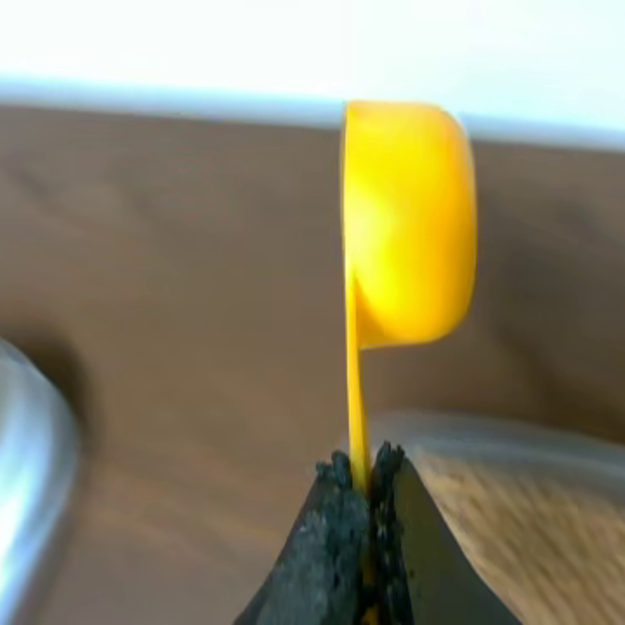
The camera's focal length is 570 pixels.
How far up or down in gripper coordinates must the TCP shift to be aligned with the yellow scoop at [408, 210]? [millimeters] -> Move the gripper 42 mm up.
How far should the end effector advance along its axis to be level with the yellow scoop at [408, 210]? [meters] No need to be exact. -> Still 0.04 m.
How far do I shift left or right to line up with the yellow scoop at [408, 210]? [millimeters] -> 12 mm to the right, approximately.
